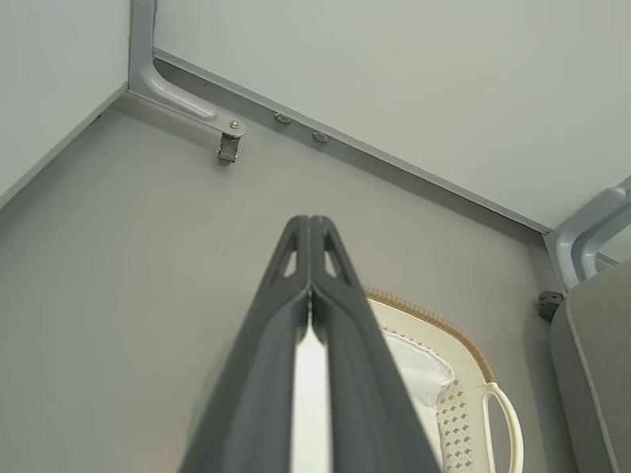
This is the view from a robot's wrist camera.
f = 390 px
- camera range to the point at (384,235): 76.2 cm
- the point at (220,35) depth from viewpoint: 65.8 cm
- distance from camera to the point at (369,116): 73.8 cm
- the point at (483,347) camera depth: 69.8 cm
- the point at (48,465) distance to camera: 37.9 cm
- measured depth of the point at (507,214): 86.9 cm
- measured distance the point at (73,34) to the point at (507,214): 86.6 cm
